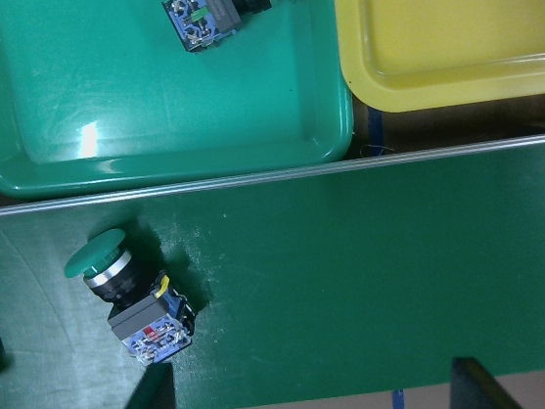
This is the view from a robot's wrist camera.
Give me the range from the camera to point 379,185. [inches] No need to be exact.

10 inches

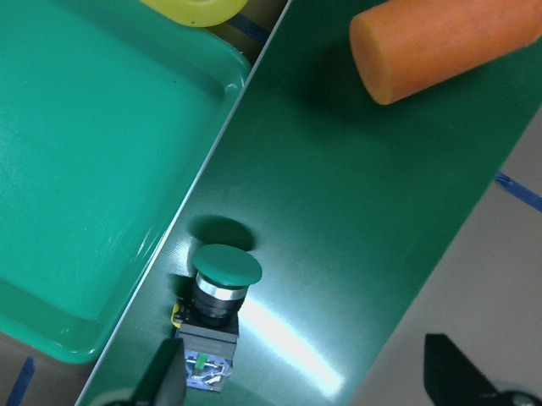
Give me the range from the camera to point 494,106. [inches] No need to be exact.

9 inches

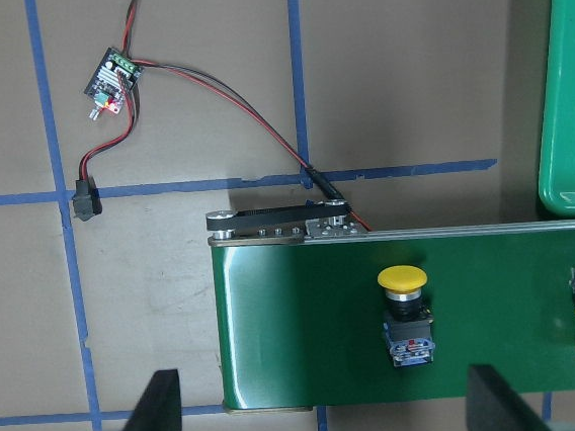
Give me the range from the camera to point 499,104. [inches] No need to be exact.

18 inches

